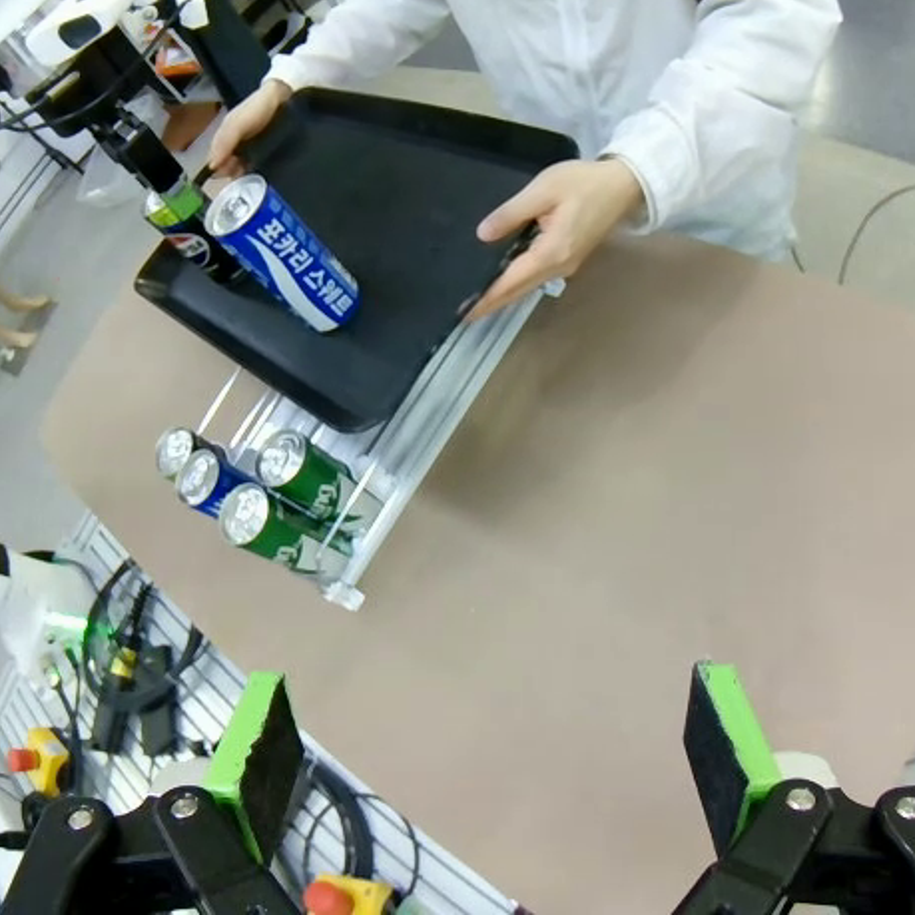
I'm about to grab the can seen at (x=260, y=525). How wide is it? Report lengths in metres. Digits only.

0.046

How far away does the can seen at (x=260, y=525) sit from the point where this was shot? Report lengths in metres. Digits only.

0.549

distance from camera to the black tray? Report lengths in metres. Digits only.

0.620

